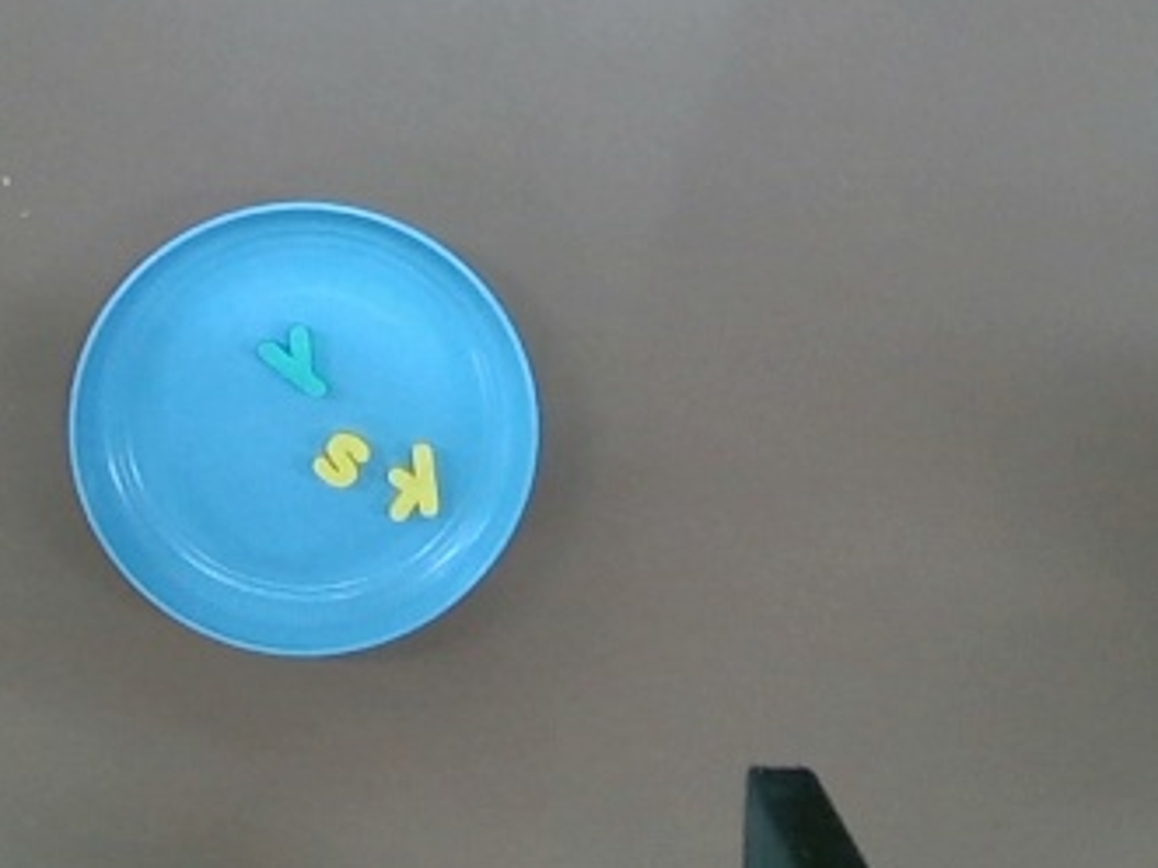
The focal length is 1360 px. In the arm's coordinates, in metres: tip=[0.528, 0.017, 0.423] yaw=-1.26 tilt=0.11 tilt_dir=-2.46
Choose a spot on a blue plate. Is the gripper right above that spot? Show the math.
Blue plate: pixel (302, 428)
Going straight down, the gripper lands at: (370, 244)
Offset right in the picture ≈ -0.032 m
Offset up in the picture ≈ -0.082 m
Picture right, in the arm's axes = (cos(yaw), sin(yaw)) = (cos(-1.26), sin(-1.26)) = (0.306, -0.952)
Picture up, in the arm's axes = (-sin(yaw), cos(yaw)) = (0.952, 0.306)
Move = offset right · picture right + offset up · picture up = -0.032 · (0.306, -0.952) + (-0.082) · (0.952, 0.306) = (-0.088, 0.005) m
Goal = tip + move = (0.528, 0.017) + (-0.088, 0.005) = (0.440, 0.022) m
Distance to move = √((-0.088)² + 0.005²) = 0.088 m
Lined up (within 0.02 m)? 0.088 ≥ 0.02, so no
